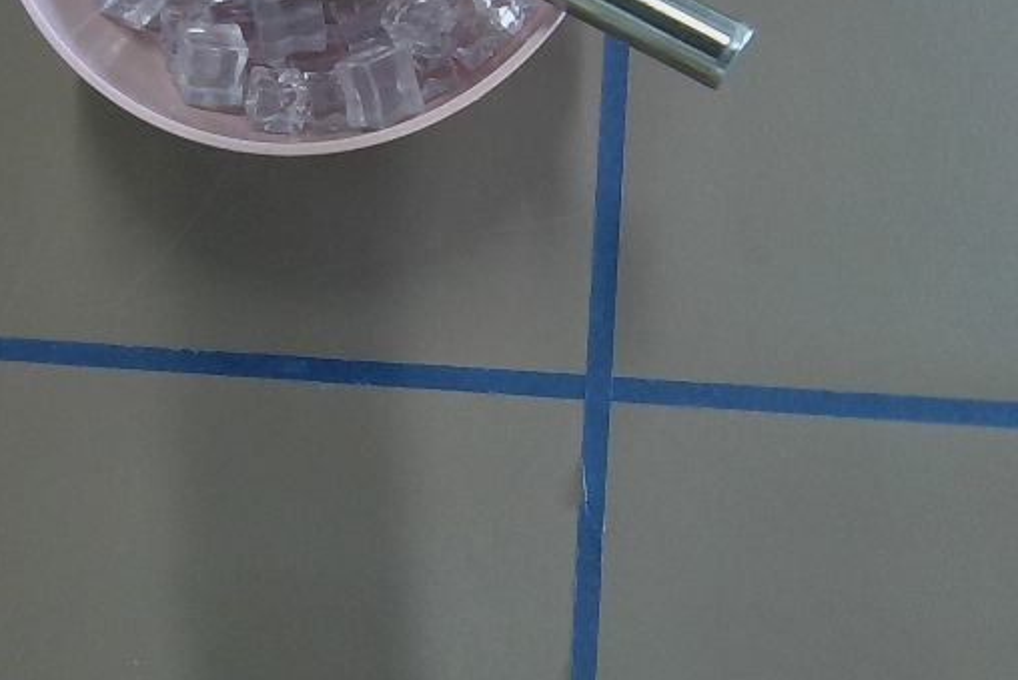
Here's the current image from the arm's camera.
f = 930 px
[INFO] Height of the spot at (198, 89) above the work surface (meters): 0.049
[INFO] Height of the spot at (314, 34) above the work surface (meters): 0.052
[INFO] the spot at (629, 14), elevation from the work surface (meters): 0.118
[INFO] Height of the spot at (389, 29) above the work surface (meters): 0.057
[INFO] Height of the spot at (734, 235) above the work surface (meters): 0.000
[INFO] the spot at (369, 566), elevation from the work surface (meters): 0.000
